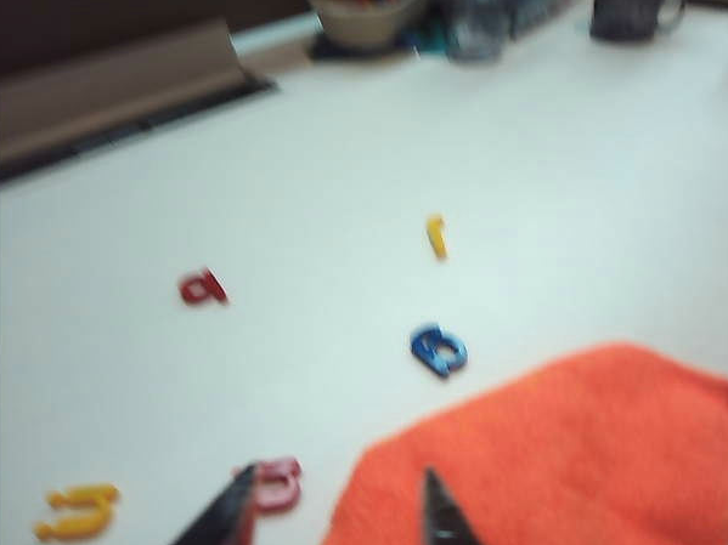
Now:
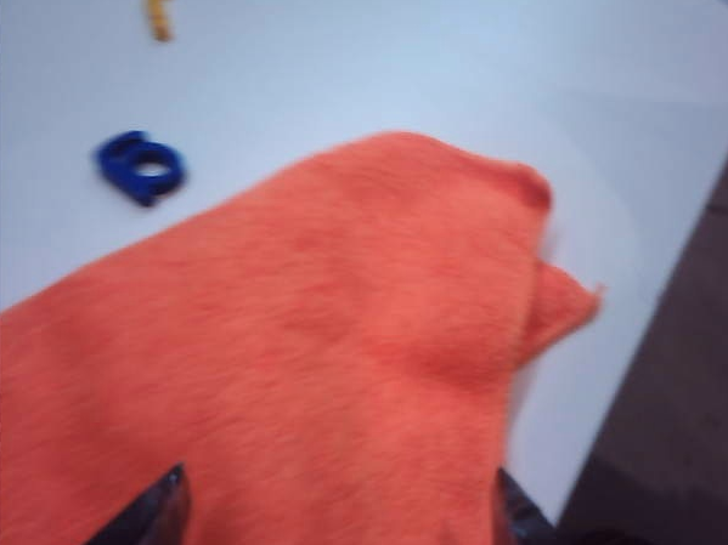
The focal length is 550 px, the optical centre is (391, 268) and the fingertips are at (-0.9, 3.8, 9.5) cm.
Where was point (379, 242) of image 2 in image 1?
[617, 428]
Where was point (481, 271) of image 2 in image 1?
[699, 461]
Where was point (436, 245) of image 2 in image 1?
[662, 436]
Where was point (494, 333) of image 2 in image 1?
[712, 511]
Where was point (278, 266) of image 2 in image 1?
[549, 438]
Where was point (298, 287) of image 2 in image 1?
[563, 454]
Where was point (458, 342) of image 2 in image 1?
[684, 514]
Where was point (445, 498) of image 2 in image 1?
out of view
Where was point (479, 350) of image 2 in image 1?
[701, 522]
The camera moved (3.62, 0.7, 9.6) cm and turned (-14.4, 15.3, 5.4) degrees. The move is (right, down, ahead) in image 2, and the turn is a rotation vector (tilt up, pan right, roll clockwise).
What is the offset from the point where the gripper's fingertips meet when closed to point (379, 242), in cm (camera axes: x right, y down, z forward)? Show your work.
Match in image 1: (617, 428)
Lens distortion: small
Corrected for the turn = (617, 428) rotated by (14.4, -15.3, -5.4) degrees = (460, 266)
Disparity in x = 460 - 379 = 81 px
Pixels from centre = 460 - 391 = 69 px
Depth = (focal length × move right - pixels from centre × move ahead) / disparity = (550 × 3.62 - 69 × 9.6) / 81 = (1991 - 662.4) / 81 = 1328.6 / 81 = 16.4 cm
Right of the camera = (x - centre x) × depth / focal length = (379 - 391) × 16.4 / 550 = -0.4 cm
Down from the camera = (y - centre y) × depth / focal length = (242 - 268) × 16.4 / 550 = -0.8 cm
From the fingertips = (right, down, depth) - fingertips = (-0.4, -0.8, 16.4) - (-0.9, 3.8, 9.5) = (0.5, -4.6, 6.9) cm
Between the fingers? no
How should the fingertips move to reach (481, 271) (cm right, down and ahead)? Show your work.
Match in image 1: (699, 461)
Lens distortion: too large to triangulate
Estimated depth ≈ 17.0 cm
Right of the camera = (x - centre x) × depth / focal length = (481 - 391) × 17.0 / 550 = 2.8 cm
Down from the camera = (y - centre y) × depth / focal length = (271 - 268) × 17.0 / 550 = 0.1 cm
From the fingertips = (right, down, depth) - fingertips = (2.8, 0.1, 17.0) - (-0.9, 3.8, 9.5) = (3.7, -3.7, 7.5) cm
Between the fingers? no
